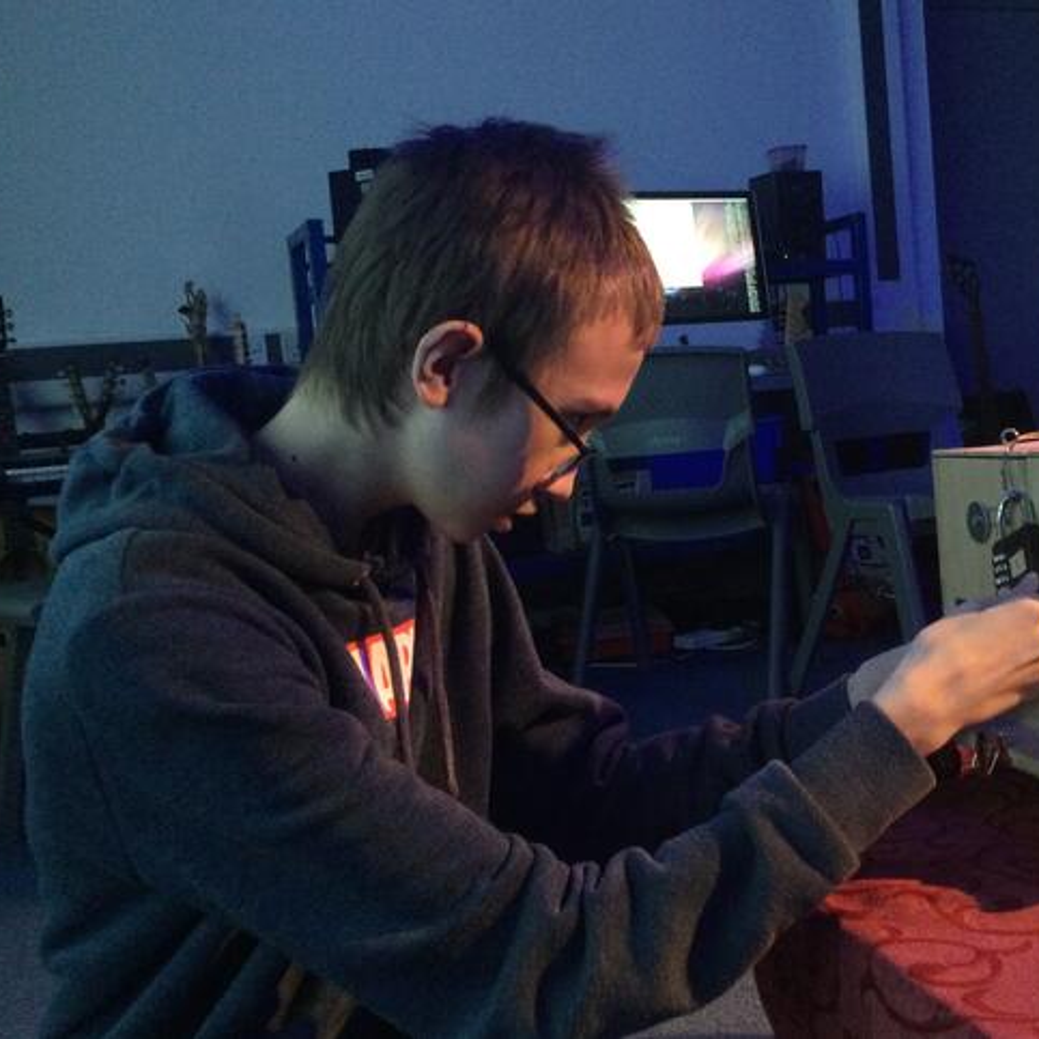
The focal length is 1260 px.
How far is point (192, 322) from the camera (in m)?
3.750
